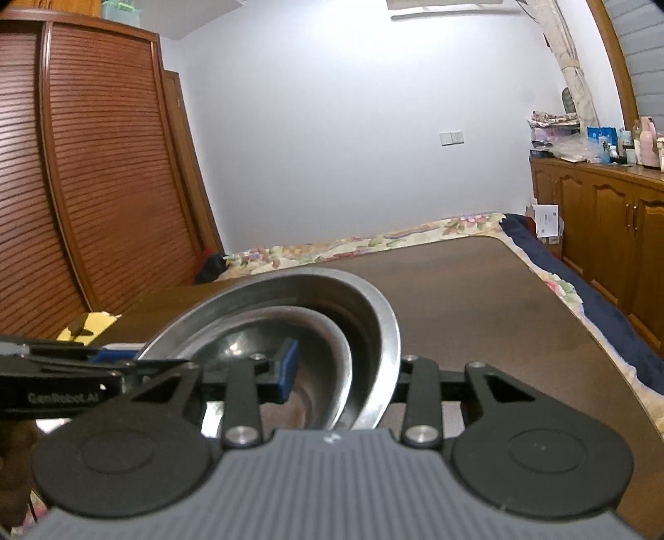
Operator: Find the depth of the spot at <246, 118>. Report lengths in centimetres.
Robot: 197.8 centimetres
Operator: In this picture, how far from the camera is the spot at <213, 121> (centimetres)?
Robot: 202.0 centimetres
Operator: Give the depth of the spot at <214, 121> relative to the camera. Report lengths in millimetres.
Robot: 2017 millimetres
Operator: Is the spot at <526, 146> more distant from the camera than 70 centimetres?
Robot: yes
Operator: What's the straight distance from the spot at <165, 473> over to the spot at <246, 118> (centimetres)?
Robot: 235.9 centimetres
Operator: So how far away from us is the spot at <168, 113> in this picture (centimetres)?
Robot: 117.4 centimetres
